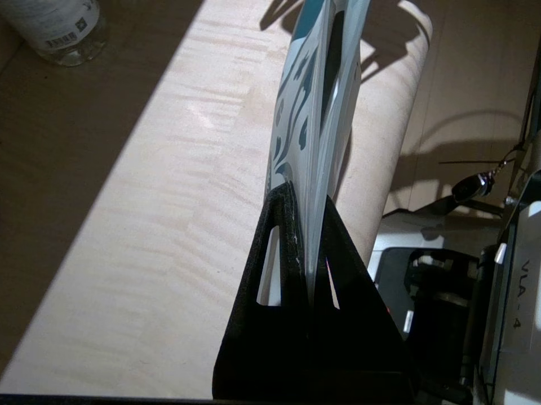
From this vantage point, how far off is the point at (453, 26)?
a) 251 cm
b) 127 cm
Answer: b
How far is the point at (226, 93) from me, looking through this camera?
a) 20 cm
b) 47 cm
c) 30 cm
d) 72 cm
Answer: c
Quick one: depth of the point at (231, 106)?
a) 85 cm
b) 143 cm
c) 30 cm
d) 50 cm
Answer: c
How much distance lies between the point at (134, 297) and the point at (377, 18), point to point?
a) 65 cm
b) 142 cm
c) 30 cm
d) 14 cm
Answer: c
